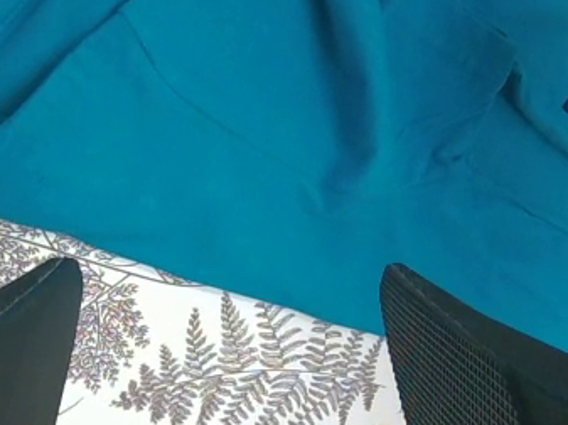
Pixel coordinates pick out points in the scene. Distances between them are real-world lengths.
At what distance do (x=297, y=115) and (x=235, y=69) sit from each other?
4.0cm

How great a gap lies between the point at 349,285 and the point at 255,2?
5.86 inches

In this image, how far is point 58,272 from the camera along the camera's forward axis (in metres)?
0.14

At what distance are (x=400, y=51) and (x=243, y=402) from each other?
0.614ft

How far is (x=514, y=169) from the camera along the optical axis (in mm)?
403

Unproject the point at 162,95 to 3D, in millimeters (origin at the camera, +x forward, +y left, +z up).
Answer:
(256, 48, 46)

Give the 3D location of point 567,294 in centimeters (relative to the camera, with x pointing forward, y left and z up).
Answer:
(46.5, -19.2, -5.5)

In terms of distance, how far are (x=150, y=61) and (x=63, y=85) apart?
0.04 m

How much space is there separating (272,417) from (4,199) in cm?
17.8

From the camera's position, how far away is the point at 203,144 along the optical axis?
272mm

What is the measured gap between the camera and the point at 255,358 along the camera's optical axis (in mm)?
320

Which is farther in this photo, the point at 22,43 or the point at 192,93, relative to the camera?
the point at 192,93

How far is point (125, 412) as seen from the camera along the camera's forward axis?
0.929 ft

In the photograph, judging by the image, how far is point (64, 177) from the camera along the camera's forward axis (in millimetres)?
237

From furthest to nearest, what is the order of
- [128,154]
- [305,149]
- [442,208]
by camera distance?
1. [442,208]
2. [305,149]
3. [128,154]

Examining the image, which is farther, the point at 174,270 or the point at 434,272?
the point at 434,272

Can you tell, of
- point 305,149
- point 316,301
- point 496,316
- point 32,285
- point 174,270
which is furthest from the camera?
point 496,316

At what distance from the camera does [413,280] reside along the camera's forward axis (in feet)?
0.43

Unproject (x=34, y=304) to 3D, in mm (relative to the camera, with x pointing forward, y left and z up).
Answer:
(117, 45, -17)

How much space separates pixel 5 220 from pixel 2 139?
35mm

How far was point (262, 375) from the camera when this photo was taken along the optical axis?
32.4cm

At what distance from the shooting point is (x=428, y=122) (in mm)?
349

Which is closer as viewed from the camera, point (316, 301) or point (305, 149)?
point (305, 149)
